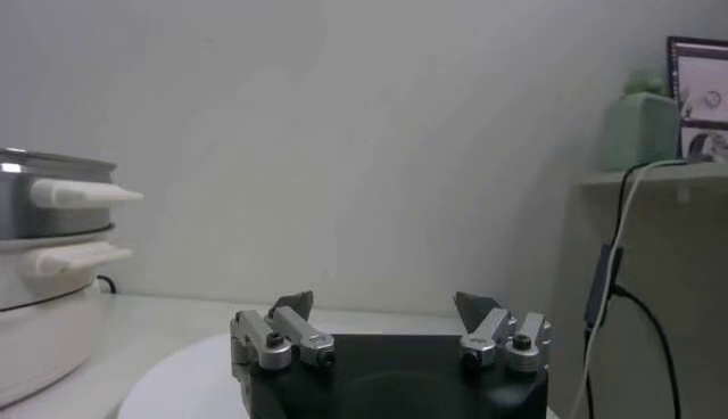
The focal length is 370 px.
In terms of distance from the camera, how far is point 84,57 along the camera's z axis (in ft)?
2.113

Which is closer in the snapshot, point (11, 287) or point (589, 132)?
point (11, 287)

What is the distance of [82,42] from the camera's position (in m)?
0.643

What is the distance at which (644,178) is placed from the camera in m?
0.560

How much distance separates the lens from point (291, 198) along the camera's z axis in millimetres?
675

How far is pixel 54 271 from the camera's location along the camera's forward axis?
32.4 centimetres

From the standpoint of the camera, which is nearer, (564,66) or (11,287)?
(11,287)

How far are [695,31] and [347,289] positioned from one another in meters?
0.826

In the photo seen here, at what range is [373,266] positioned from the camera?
690 mm

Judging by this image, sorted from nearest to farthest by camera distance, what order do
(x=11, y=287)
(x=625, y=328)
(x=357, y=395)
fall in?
(x=357, y=395) → (x=11, y=287) → (x=625, y=328)

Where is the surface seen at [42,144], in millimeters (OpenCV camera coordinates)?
(-570, -117, 647)

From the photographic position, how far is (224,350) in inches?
16.82

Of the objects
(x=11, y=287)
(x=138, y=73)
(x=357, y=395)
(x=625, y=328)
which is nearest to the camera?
(x=357, y=395)

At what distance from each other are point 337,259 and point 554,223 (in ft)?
1.379

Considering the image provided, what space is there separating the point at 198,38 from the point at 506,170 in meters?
0.606

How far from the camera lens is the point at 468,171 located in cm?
69.4

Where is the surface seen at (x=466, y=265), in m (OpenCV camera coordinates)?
(0.187, 0.103, 0.704)

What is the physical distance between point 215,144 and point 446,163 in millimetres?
419

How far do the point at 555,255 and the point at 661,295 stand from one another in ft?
0.737

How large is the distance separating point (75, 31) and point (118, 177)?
26.0 cm

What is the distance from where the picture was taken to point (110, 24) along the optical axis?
2.111 feet

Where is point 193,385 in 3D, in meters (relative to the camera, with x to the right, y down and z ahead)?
(-0.170, 0.169, 0.360)
